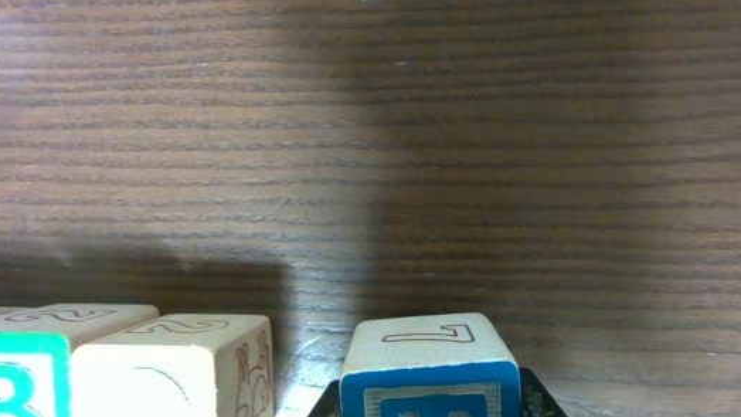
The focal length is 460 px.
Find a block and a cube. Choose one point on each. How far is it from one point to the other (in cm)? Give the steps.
Block: pixel (431, 383), depth: about 7.8 cm
Cube: pixel (24, 341), depth: about 9.1 cm
Offset across the image: about 8.1 cm
Depth offset = 9.1 - 7.8 = 1.3 cm
Distance = sqrt(offset across the image^2 + depth offset^2) = sqrt(8.1^2 + 1.3^2) = 8.2 cm
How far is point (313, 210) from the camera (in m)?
0.116
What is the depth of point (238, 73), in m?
0.115
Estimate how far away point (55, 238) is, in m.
0.120
